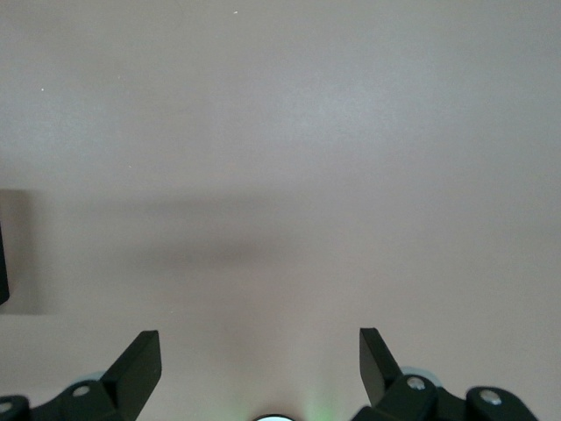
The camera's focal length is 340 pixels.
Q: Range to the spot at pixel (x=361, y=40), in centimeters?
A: 56.8 centimeters.
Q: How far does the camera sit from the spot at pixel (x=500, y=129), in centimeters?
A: 59.1 centimeters.
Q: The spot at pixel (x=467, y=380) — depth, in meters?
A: 0.691 meters.
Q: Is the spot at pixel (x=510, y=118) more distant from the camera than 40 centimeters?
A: Yes.
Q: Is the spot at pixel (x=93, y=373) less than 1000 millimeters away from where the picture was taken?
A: Yes.
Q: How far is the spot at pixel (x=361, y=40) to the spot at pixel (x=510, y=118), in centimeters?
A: 29.4 centimeters.
